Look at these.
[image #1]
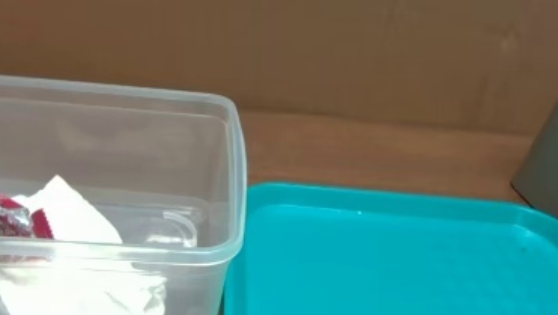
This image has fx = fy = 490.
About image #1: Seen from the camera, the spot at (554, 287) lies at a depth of 15.4 inches.
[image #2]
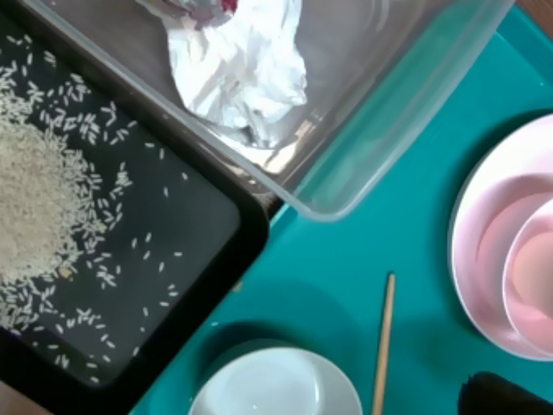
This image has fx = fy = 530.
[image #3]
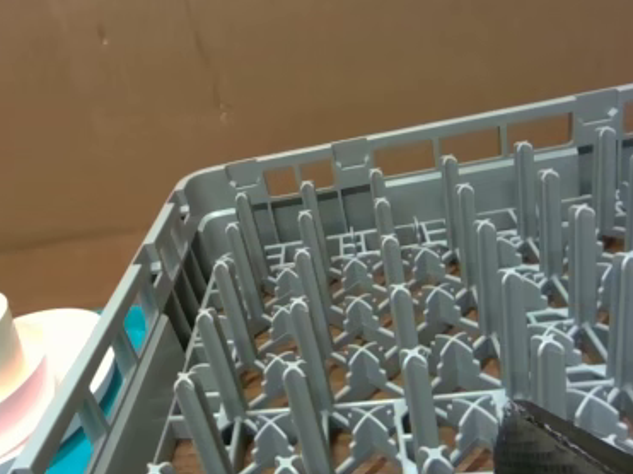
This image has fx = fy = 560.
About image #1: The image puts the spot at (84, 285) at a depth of 10.4 inches.
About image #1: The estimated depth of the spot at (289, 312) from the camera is 12.8 inches.
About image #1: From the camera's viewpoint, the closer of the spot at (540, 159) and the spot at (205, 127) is the spot at (205, 127).
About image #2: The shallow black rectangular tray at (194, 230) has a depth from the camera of 14.2 inches.
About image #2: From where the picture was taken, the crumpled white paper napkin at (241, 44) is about 12.6 inches away.
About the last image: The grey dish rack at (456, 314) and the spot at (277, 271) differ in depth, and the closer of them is the grey dish rack at (456, 314).
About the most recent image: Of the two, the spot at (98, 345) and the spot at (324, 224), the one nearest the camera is the spot at (98, 345).
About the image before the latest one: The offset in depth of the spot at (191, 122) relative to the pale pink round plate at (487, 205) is -3.1 inches.
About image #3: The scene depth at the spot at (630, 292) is 11.7 inches.
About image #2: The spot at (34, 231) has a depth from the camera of 13.0 inches.
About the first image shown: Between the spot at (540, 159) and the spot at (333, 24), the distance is 10.3 inches.
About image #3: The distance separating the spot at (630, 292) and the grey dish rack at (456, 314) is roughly 4.3 inches.
